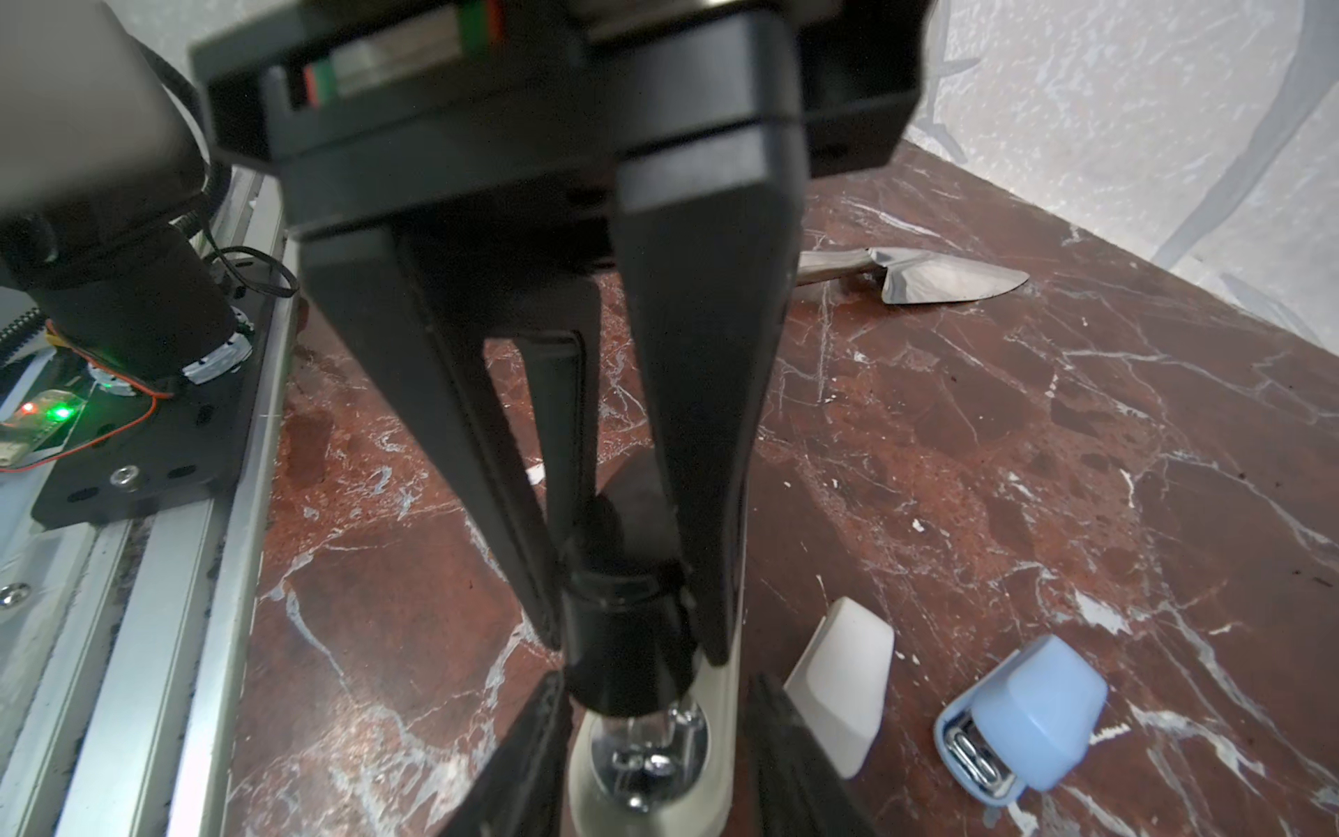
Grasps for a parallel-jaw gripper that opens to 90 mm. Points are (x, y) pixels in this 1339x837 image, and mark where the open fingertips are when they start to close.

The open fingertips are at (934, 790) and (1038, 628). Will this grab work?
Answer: Yes

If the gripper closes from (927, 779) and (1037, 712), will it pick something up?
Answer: No

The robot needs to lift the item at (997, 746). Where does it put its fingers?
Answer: [[948, 654], [1077, 789]]

